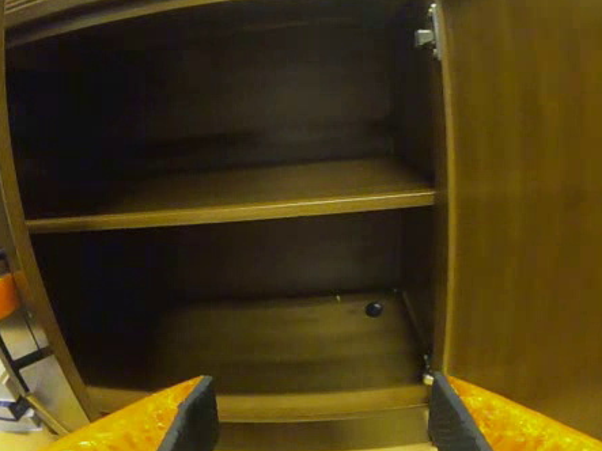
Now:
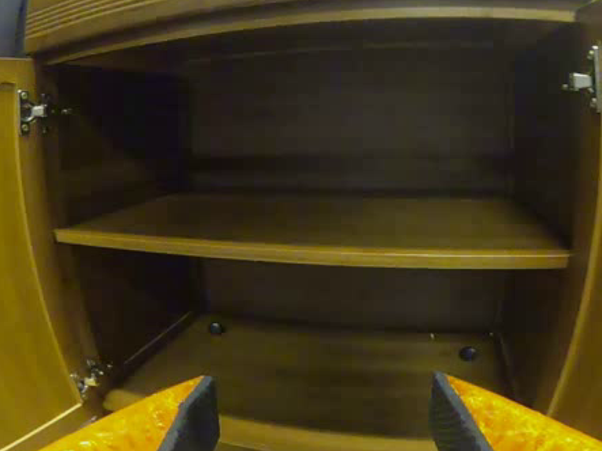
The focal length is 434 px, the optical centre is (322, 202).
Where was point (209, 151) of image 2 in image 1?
[106, 141]
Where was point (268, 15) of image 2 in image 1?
[145, 4]
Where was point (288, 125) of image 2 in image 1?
[177, 109]
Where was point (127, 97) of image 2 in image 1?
[25, 94]
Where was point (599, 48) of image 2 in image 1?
[437, 5]
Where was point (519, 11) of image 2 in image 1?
out of view
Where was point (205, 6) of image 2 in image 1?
[90, 0]
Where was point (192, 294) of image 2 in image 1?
[105, 282]
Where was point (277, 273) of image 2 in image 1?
[182, 253]
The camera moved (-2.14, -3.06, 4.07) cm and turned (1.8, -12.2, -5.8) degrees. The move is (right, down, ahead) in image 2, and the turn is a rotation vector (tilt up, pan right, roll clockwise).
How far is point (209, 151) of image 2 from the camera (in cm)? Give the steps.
In image 1: (106, 141)
Lens distortion: too large to triangulate
Depth by eye: about 72.9 cm
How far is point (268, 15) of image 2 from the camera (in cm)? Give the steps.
In image 1: (145, 4)
Lens distortion: too large to triangulate
Depth by eye: about 32.9 cm
